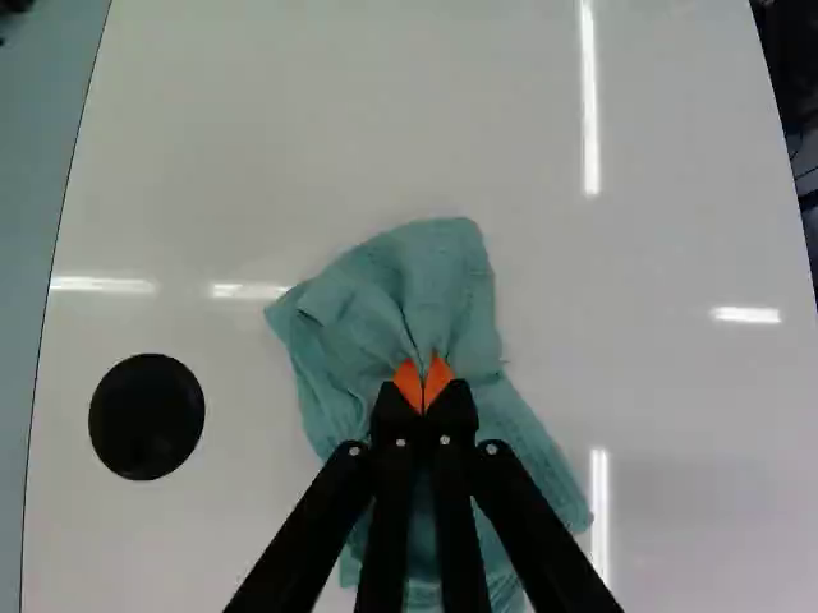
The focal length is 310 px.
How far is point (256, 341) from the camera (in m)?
0.224
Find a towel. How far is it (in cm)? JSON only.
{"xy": [435, 275], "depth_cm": 20.8}
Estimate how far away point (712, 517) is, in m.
0.204
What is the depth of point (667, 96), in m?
0.244
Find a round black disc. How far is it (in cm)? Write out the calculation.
Location: (147, 416)
Endpoints: (146, 354), (146, 480)
Apparent size = 480 - 354 = 126 px
True size: about 9.0 cm
Depth = focal length * true size / apparent size = 310 * 9.0 / 126 = 22.1 cm
